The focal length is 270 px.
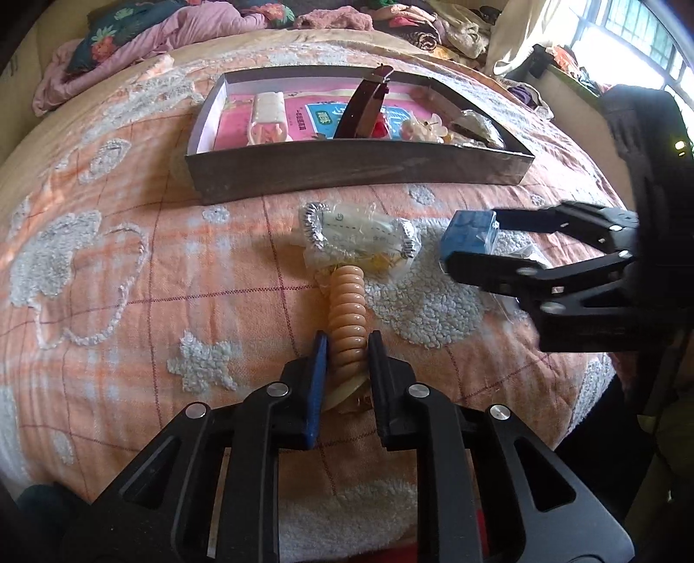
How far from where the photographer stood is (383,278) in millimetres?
150

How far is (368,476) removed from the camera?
96mm

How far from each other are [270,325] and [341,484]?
0.084 metres

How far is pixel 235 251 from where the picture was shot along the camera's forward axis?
142 millimetres

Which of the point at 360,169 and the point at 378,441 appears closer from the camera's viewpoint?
the point at 378,441

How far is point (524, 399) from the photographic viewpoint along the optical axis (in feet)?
0.394

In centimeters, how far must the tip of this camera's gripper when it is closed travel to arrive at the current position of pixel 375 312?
2.4

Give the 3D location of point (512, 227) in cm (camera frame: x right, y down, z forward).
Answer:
(12.1, -3.6, 16.6)

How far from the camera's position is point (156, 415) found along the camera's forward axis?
0.299 feet

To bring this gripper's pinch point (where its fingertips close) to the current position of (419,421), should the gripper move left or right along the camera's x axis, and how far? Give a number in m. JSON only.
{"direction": "right", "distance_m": 0.021}

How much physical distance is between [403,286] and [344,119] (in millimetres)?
119

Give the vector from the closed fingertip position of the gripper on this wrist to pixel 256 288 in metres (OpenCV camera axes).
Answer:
(-0.047, -0.028, 0.003)

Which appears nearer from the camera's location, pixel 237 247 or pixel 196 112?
pixel 237 247

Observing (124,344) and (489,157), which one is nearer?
(124,344)

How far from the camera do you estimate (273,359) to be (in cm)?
11.8

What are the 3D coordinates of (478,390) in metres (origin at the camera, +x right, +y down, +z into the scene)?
(0.070, 0.061, 0.121)

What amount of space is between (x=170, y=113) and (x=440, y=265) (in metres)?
0.347

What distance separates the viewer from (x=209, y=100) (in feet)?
0.620

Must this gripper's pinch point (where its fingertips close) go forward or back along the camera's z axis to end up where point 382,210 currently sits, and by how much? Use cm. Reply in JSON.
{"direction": "forward", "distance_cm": 4.2}

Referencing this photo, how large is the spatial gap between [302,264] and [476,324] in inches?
4.13

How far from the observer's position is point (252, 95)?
27.0cm

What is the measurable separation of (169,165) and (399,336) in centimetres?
22.4

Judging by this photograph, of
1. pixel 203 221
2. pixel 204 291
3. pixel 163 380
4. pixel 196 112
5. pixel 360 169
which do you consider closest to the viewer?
pixel 163 380

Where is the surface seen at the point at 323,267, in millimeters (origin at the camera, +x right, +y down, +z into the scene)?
(-12, -5, 141)

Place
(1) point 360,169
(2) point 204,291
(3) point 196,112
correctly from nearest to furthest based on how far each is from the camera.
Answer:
(2) point 204,291
(1) point 360,169
(3) point 196,112

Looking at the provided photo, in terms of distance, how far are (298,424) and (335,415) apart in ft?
0.154

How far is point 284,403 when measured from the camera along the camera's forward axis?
0.238 ft
